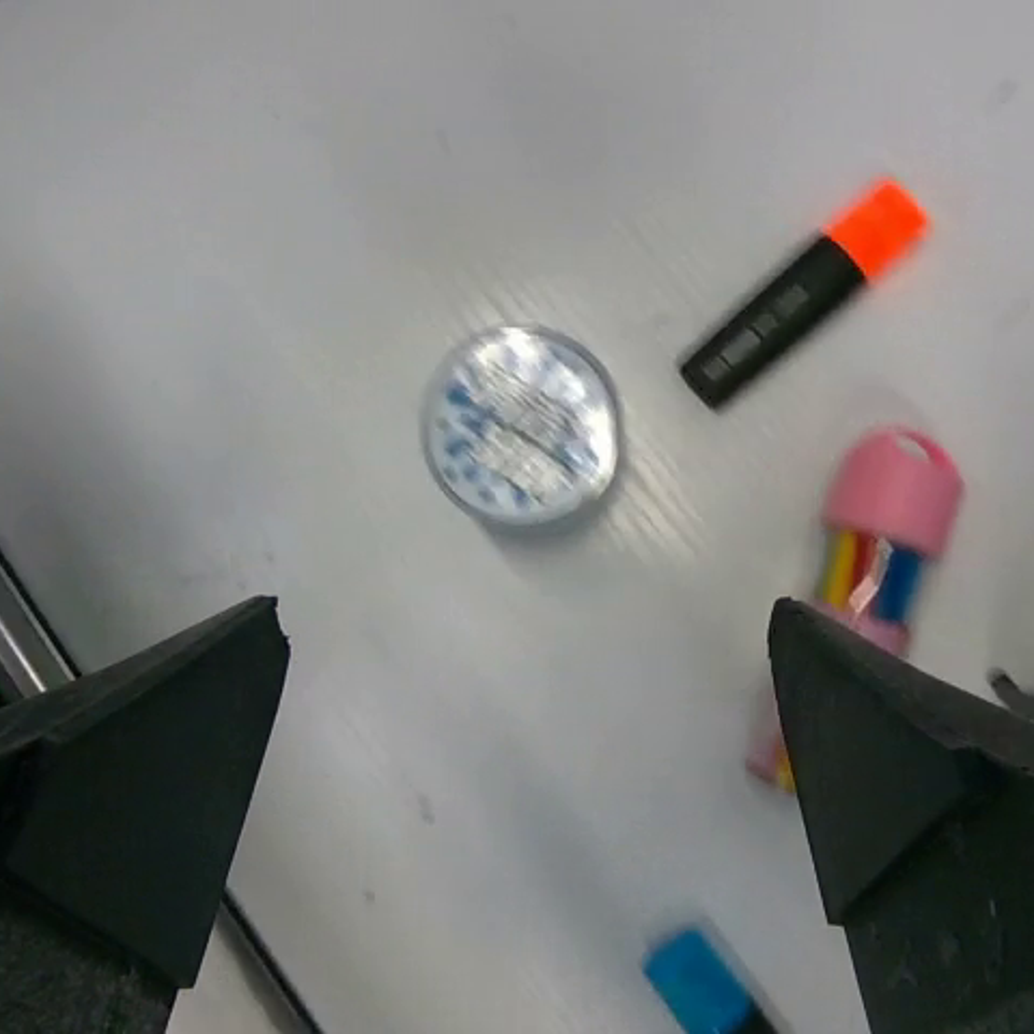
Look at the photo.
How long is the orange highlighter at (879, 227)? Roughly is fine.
~11 centimeters.
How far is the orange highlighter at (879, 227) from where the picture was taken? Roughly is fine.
~31 centimeters.
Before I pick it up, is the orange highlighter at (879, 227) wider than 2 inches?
No.
